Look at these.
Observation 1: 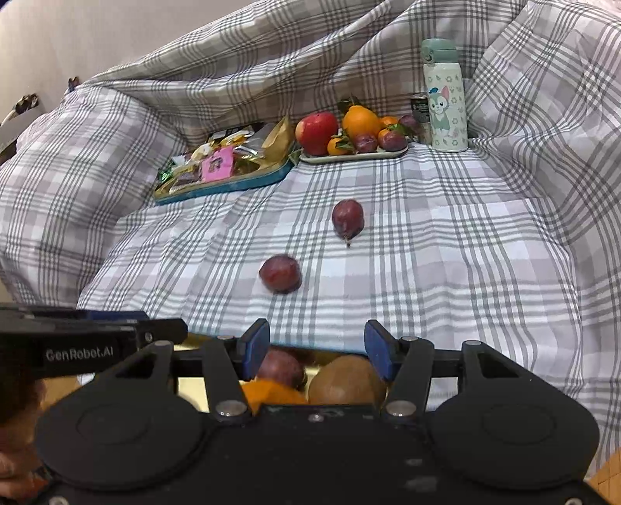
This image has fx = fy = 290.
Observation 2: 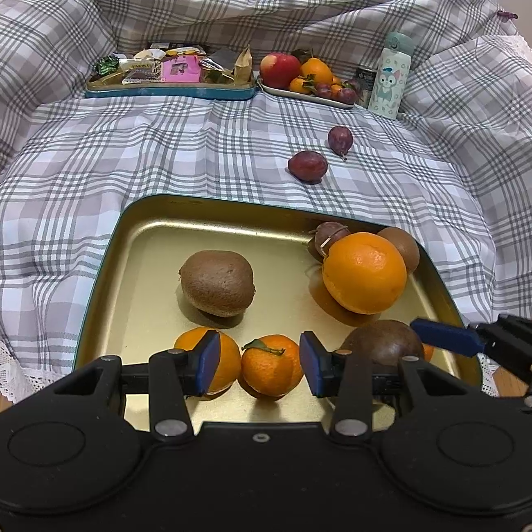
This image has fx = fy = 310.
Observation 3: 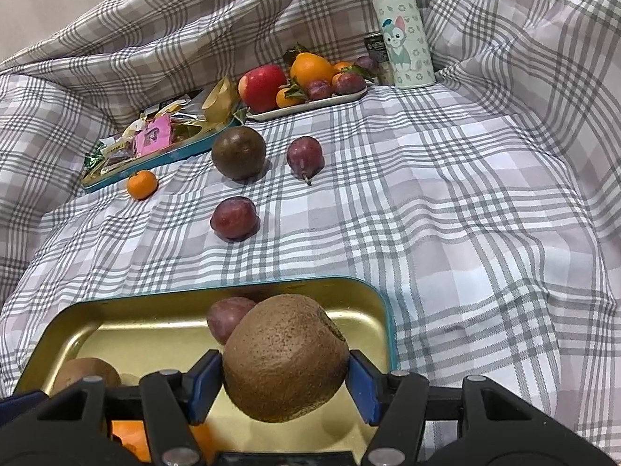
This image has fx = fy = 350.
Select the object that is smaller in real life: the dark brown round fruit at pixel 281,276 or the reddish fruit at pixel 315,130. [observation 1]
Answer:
dark brown round fruit
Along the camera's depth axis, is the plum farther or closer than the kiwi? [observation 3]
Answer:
farther
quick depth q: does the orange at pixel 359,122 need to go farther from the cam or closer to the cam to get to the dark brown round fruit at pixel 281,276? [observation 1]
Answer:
closer
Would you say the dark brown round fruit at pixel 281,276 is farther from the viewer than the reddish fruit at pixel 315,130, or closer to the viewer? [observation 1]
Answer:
closer
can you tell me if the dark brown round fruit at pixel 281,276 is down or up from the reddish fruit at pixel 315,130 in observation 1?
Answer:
down
